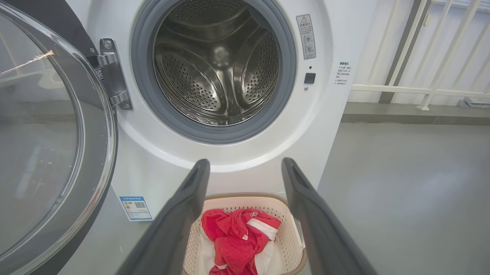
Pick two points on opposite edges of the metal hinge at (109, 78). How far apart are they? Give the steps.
Real size ~ 11.6 cm
Edge pixels: (100, 44), (116, 104)
Size in pixels = sqrt((116 - 100)**2 + (104 - 44)**2) = 62 px
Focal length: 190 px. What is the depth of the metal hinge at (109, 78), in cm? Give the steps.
Depth = focal length * real size / size in pixels = 190 * 11.6 / 62 = 35.5 cm
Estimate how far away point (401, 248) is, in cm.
59.3
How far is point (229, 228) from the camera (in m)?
0.494
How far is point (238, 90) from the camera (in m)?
0.775
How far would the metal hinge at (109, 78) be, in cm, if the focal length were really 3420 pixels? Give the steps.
Depth = focal length * real size / size in pixels = 3420 * 11.6 / 62 = 639.9 cm
